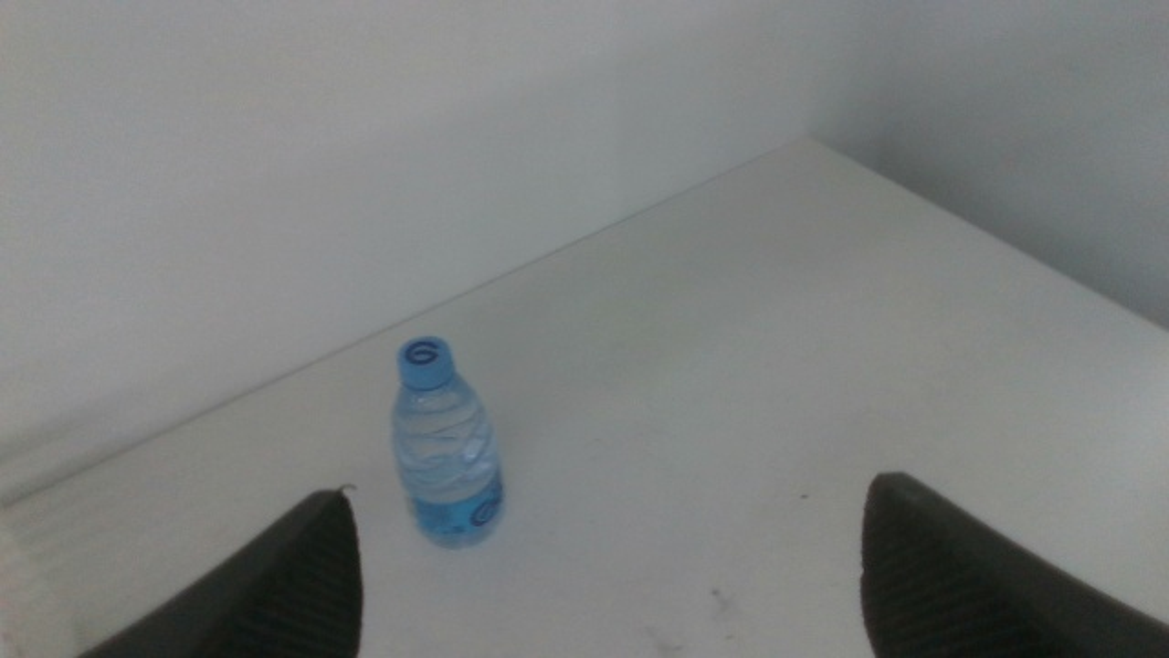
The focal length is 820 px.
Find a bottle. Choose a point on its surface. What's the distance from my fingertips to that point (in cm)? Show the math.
Where the fingertips would meet: at (618, 532), depth ≈ 11.9 cm
Bottle: at (444, 435), depth ≈ 49.4 cm
Ahead = object depth - fingertip depth = 49.4 - 11.9 = 37.5 cm
Right of the fingertips ≈ -9.2 cm
Down from the fingertips ≈ 3.3 cm
Total distance = √(ahead² + right² + down²) = √(37.5² + (-9.2)² + 3.3²) = 38.8 cm
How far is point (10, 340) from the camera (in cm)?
54.2
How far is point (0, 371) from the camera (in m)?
0.55
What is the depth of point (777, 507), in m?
0.58
